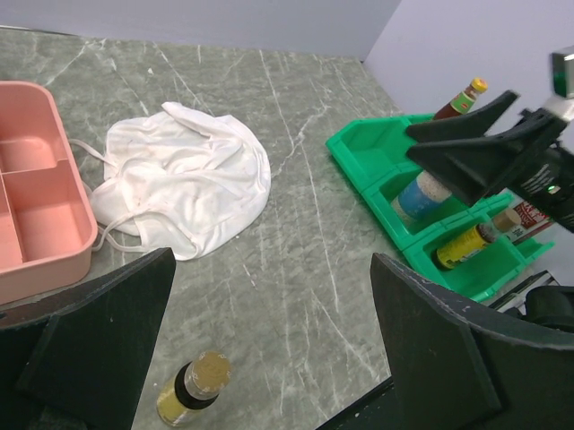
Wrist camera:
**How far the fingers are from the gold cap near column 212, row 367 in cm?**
13.3

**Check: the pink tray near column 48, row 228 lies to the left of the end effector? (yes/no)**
yes

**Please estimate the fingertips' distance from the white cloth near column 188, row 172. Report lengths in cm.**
37.1

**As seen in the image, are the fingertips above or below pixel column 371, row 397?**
above

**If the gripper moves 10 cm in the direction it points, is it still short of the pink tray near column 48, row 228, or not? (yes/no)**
yes

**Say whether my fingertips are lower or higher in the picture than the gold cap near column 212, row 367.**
higher

